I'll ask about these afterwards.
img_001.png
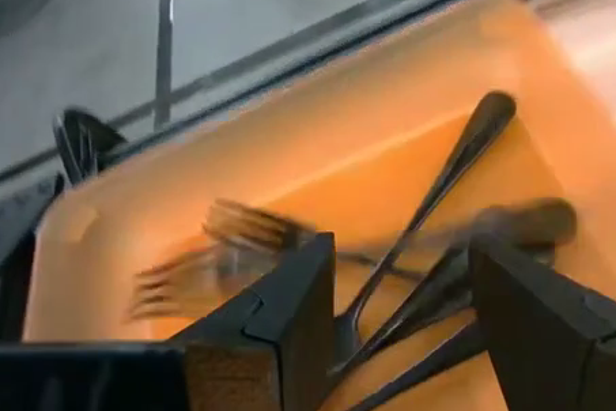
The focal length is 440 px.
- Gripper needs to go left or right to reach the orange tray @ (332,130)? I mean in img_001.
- To reach the orange tray @ (332,130), the hand has to go left.
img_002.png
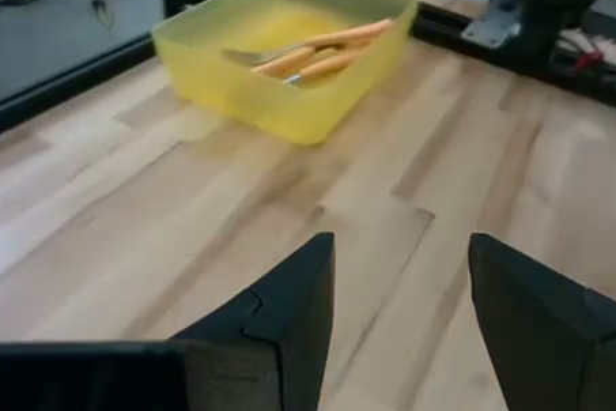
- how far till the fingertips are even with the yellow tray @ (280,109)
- The remaining forward travel before the fingers are even with the yellow tray @ (280,109) is 0.289 m.
